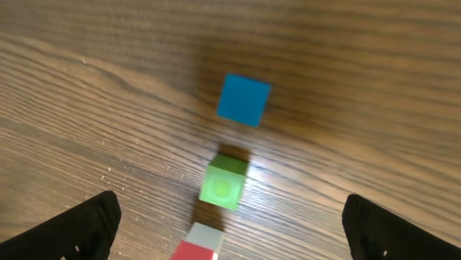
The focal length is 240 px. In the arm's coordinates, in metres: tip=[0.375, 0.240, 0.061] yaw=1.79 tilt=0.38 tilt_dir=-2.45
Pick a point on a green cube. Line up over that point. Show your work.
Green cube: pixel (224, 183)
Going straight down, the gripper lands at: (249, 158)
Gap right in the image ≈ -0.013 m
Gap up in the image ≈ -0.011 m
Image right, in the arm's axes = (cos(yaw), sin(yaw)) = (cos(1.79), sin(1.79)) = (-0.217, 0.976)
Image up, in the arm's axes = (-sin(yaw), cos(yaw)) = (-0.976, -0.217)
Move = gap right * image right + gap up * image up = -0.013 * (-0.217, 0.976) + (-0.011) * (-0.976, -0.217) = (0.014, -0.010) m
Goal = tip + move = (0.375, 0.240) + (0.014, -0.010) = (0.389, 0.230) m
Length of the move = sqrt(0.014^2 + (-0.010)^2) = 0.017 m
Lined up to begin with (within 0.02 m)? 0.017 < 0.02, so yes
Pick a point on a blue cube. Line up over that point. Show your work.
Blue cube: pixel (245, 100)
Going straight down, the gripper lands at: (249, 158)
Gap right in the image ≈ -0.002 m
Gap up in the image ≈ 0.042 m
Image right, in the arm's axes = (cos(yaw), sin(yaw)) = (cos(1.79), sin(1.79)) = (-0.217, 0.976)
Image up, in the arm's axes = (-sin(yaw), cos(yaw)) = (-0.976, -0.217)
Move = gap right * image right + gap up * image up = -0.002 * (-0.217, 0.976) + 0.042 * (-0.976, -0.217) = (-0.041, -0.011) m
Goal = tip + move = (0.375, 0.240) + (-0.041, -0.011) = (0.334, 0.229) m
Length of the move = sqrt((-0.041)^2 + (-0.011)^2) = 0.042 m
Lined up to begin with (within 0.02 m)? 0.042 >= 0.02, so no
